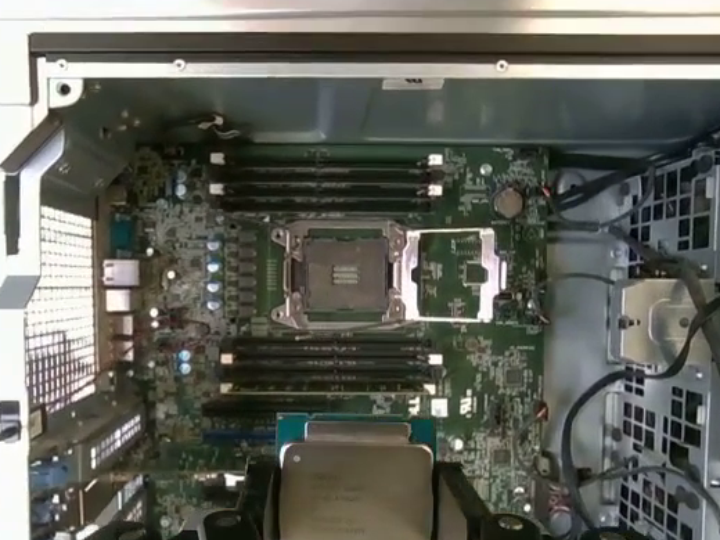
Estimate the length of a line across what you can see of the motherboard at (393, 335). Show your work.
Actual size ~ 28.8 cm
Edge pixels: (137, 340), (542, 333)
Size in the image = sqrt((542 - 137)**2 + (340 - 333)**2) = 405 px
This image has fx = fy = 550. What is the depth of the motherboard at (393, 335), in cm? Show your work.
Depth = focal length * actual size / size in the image = 550 * 28.8 / 405 = 39.1 cm
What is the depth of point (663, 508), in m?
0.35
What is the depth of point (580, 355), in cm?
40.7
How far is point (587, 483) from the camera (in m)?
0.39
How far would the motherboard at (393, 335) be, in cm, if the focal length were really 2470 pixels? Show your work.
Depth = focal length * actual size / size in the image = 2470 * 28.8 / 405 = 175.6 cm
